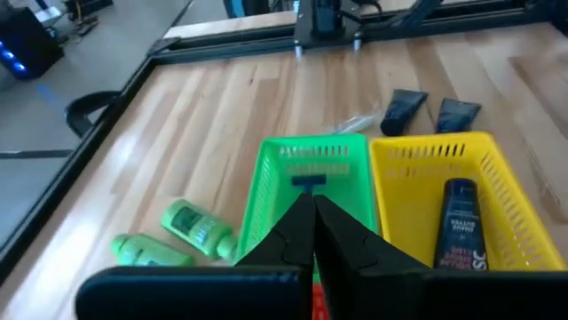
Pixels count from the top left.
[request] How far does the yellow basket at 502,186 lie from the point of view of this shot?
A. 45.9 centimeters
B. 24.7 centimeters
[reply] B
[request] how far is it pixel 422,52 to the yellow basket at 502,186
A. 31.7 centimeters
B. 15.5 centimeters
C. 7.6 centimeters
D. 3.7 centimeters
[reply] A
[request] In terms of depth, which comes first from the camera: pixel 36,131 or pixel 422,52?
A. pixel 36,131
B. pixel 422,52
[reply] B
[request] From where this photo was taken, how far away is pixel 24,47?
A. 275.9 centimeters
B. 749.8 centimeters
C. 1236.1 centimeters
D. 454.8 centimeters
[reply] A
